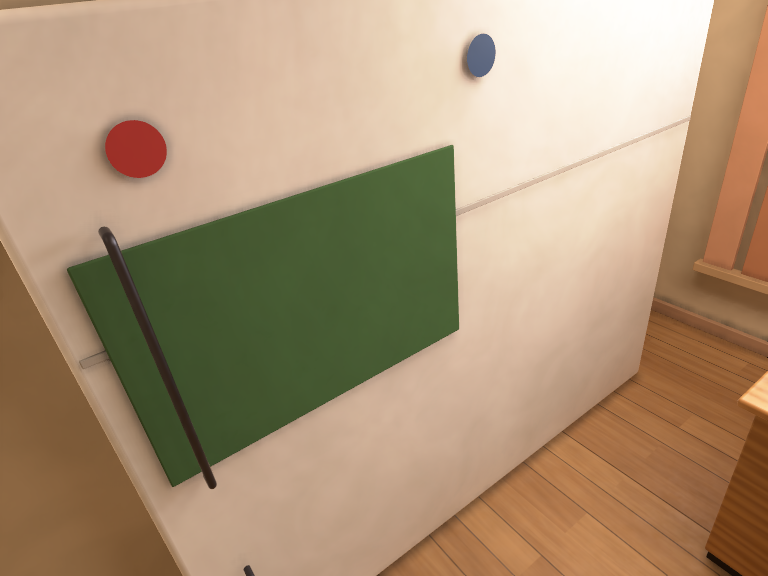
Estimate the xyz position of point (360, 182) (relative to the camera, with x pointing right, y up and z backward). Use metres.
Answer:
(-0.056, 0.250, -1.190)

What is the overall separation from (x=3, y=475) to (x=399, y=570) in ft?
4.467

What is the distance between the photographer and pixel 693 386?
259.3 centimetres

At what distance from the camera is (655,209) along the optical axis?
2.139 m

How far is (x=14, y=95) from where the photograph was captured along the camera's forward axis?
77.5 cm

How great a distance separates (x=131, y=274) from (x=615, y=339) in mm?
2146

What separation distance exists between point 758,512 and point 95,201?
6.666 feet

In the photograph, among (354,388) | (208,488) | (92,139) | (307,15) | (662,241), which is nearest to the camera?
(92,139)

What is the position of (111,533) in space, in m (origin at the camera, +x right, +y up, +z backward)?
(-0.895, -0.807, -1.648)

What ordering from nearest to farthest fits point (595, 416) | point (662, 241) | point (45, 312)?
point (45, 312)
point (662, 241)
point (595, 416)

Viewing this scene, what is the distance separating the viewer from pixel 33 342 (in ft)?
4.272

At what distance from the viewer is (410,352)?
1.523 m

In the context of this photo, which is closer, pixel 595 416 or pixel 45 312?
pixel 45 312

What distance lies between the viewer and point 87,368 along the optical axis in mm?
992

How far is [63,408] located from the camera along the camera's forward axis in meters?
1.409

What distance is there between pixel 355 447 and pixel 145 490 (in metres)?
0.608

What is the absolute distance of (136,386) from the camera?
105.0cm

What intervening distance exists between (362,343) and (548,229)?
80.0 centimetres

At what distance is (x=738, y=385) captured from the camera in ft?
8.424

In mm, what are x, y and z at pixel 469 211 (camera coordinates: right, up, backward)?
(250, 224, -1469)

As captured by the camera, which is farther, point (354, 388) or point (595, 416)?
point (595, 416)

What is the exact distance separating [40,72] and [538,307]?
5.309 ft

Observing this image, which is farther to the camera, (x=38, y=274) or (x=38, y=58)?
(x=38, y=274)
